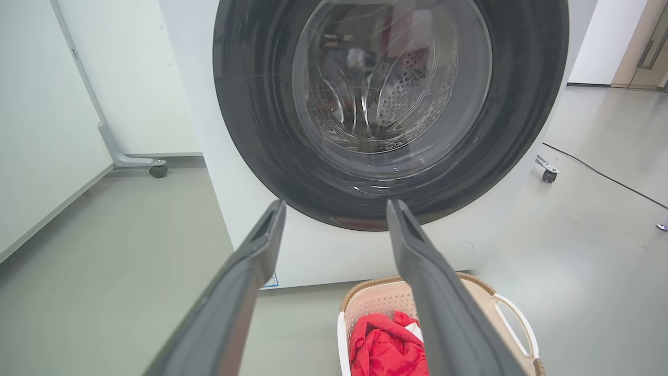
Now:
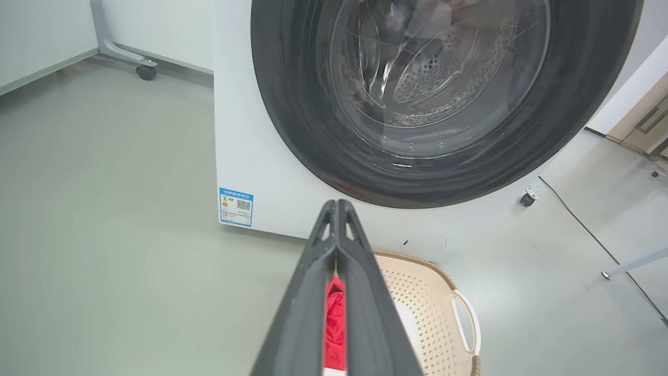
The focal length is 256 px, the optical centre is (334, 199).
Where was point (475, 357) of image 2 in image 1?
[536, 361]
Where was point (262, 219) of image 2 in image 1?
[286, 274]
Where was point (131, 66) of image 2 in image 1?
[144, 170]
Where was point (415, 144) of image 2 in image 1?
[404, 163]
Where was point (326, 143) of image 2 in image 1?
[321, 188]
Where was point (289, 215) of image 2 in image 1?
[310, 263]
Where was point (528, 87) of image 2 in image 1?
[490, 78]
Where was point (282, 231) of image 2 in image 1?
[308, 280]
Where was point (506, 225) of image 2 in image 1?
[537, 208]
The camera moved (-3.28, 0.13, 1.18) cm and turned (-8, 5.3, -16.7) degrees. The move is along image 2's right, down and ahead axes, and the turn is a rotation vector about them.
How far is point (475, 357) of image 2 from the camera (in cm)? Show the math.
Same point in image 1: (536, 361)
Lens distortion: too large to triangulate
Depth by eye ~ 38.8 cm
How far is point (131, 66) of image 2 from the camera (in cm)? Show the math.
Same point in image 1: (144, 170)
Lens distortion: too large to triangulate
Depth by eye ~ 84.9 cm
